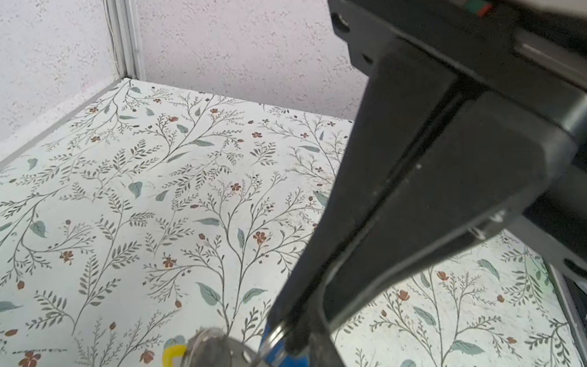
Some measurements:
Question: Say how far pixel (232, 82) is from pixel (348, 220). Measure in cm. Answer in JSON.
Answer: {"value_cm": 71.1}

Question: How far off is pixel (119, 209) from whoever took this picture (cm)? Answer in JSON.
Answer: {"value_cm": 46.9}

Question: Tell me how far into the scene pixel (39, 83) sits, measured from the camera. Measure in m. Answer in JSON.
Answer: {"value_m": 0.587}

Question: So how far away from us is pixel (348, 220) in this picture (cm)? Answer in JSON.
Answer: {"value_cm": 9.8}

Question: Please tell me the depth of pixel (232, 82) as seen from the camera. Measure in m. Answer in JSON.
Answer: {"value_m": 0.763}

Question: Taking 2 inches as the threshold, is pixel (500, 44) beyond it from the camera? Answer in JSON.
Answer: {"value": true}

